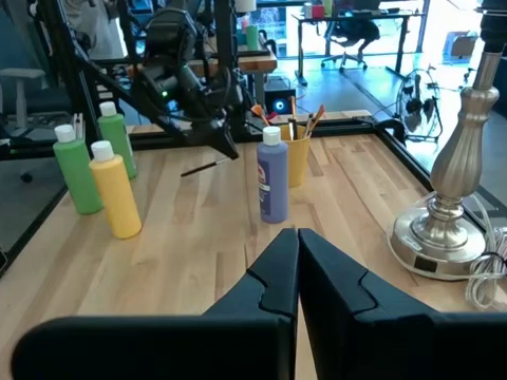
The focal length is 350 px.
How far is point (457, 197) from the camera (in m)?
0.446
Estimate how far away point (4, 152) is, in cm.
85.1
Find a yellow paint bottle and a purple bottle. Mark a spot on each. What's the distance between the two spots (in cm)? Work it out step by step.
Yellow paint bottle: pixel (107, 167), depth ≈ 50.1 cm
Purple bottle: pixel (274, 149), depth ≈ 52.8 cm
Gap across the image ≈ 24.6 cm
Depth gap = 52.8 - 50.1 = 2.7 cm
Total distance = √(gap across the image² + depth gap²) = √(24.6² + 2.7²) = 24.7 cm
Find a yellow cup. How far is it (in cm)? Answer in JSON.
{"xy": [299, 146], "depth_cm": 64.1}
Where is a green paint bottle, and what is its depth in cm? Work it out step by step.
Position in the image: (72, 153)
Edges: (61, 126), (93, 212)
Size in the image = √((93 - 61)² + (212 - 126)²) = 92 px
Physical size ≈ 16.3 cm
Depth = focal length · physical size / size in the image = 350 · 16.3 / 92 = 62.0 cm
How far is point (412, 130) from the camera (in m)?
2.557
